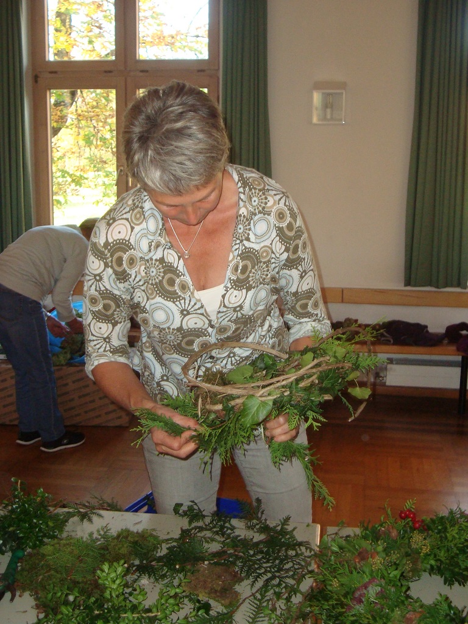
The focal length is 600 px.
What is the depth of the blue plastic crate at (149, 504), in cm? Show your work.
Edges: (134, 501), (246, 507)
Physical span ~ 35.4 cm
Span in pixels = sqrt((246 - 134)**2 + (507 - 501)**2) = 112 px
Depth = focal length * physical span / span in pixels = 600 * 35.4 / 112 = 189.6 cm
